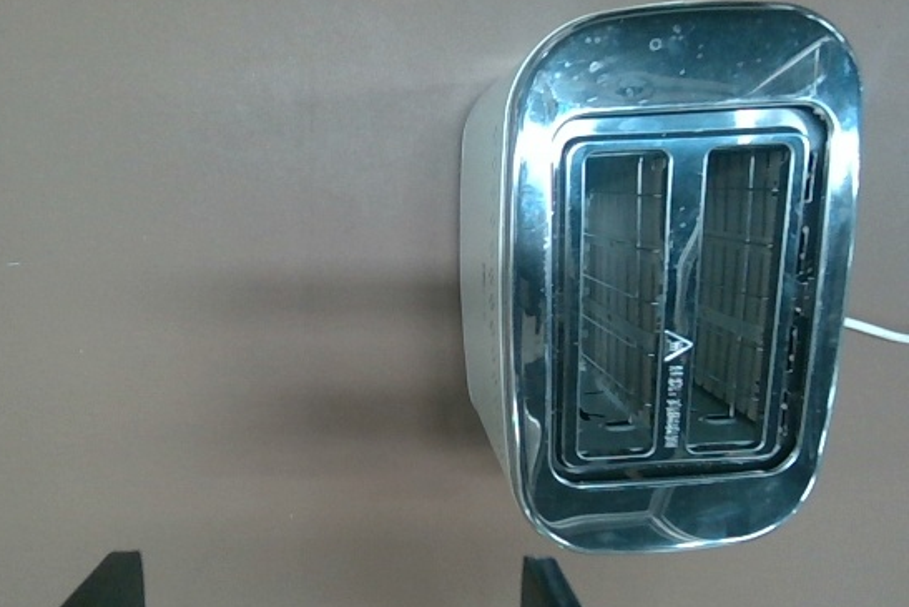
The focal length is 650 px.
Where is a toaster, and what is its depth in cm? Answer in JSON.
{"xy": [675, 77], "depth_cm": 26.2}
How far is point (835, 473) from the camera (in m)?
0.507
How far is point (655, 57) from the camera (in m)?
0.261
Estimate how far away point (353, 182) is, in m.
0.451
